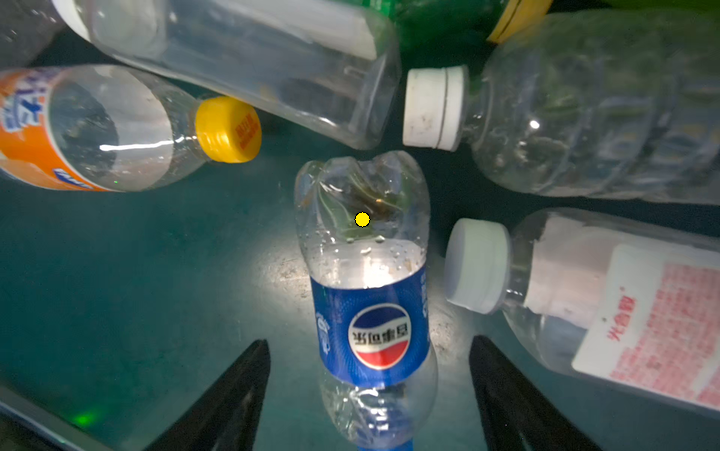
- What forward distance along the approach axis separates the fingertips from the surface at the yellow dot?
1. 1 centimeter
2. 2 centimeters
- 2. 2 centimeters
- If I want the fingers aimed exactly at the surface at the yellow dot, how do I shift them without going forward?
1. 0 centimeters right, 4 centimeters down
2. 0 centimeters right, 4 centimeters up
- 2. 0 centimeters right, 4 centimeters up
